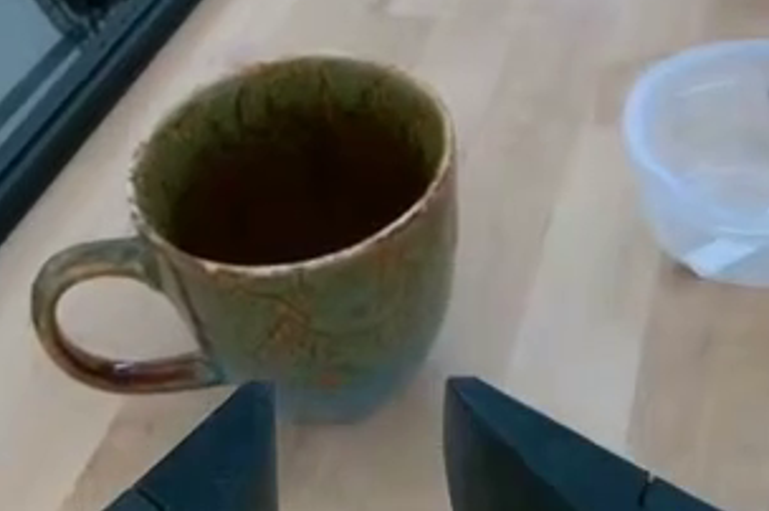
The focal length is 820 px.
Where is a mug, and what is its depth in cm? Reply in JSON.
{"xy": [251, 150], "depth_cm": 29.4}
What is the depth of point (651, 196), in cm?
32.3
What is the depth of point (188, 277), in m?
0.233
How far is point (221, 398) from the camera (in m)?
0.329
